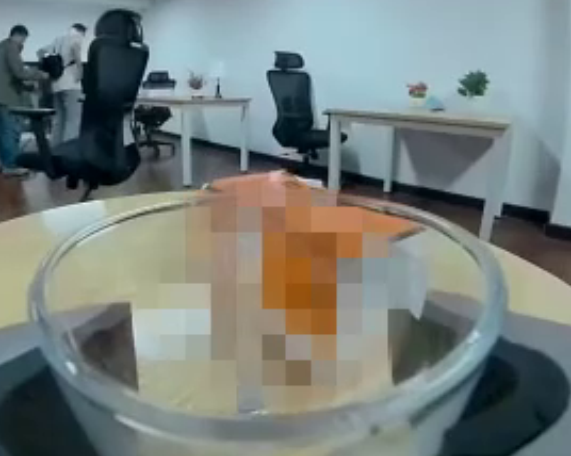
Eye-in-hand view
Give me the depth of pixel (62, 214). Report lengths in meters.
0.343 m
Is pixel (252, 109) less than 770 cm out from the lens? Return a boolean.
true
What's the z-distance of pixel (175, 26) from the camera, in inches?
157.4 in
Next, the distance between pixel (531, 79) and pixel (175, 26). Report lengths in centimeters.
455.1 cm
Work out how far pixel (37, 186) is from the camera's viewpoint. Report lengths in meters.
2.435 m
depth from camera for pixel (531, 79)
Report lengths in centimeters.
173.1 cm
